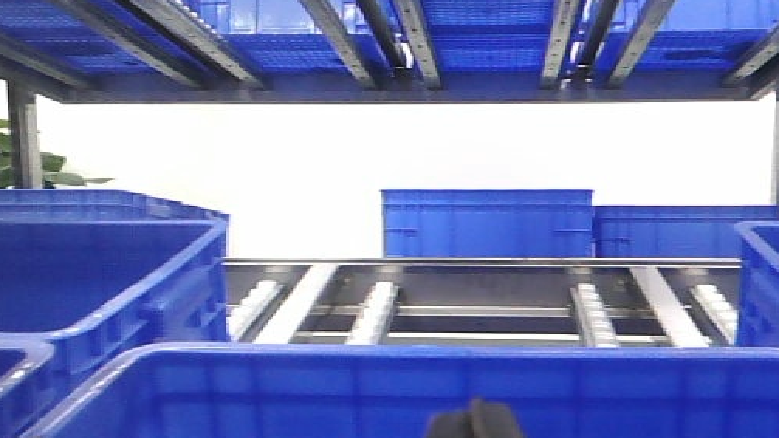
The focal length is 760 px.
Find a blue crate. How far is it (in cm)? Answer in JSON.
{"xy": [425, 222], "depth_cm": 133.3}
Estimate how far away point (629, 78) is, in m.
1.698
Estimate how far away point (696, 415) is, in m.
0.457
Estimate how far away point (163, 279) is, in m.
0.611
